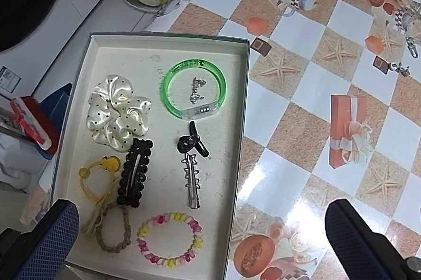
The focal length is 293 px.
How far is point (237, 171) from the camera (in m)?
0.305
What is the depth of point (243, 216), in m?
0.319
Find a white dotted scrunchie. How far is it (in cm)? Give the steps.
Position in the image: (116, 111)
Endpoints: (93, 139), (136, 94)
Apparent span = sqrt((136 - 93)^2 + (139 - 94)^2) = 62 px
True span: about 7.4 cm
Depth = focal length * true span / apparent span = 293 * 7.4 / 62 = 35.0 cm
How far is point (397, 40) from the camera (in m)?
0.362
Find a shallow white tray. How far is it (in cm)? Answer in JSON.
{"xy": [133, 53], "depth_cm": 38.3}
